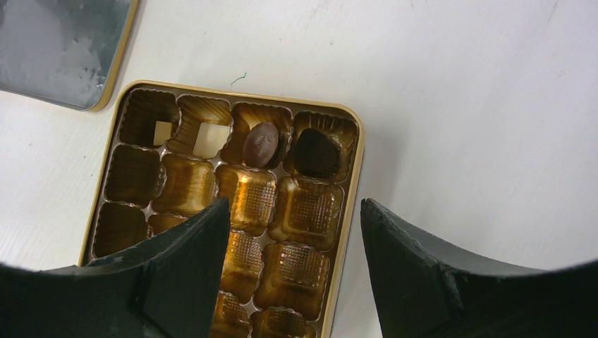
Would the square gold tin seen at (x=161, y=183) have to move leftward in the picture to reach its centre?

no

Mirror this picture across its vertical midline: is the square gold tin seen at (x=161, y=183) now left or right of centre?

right

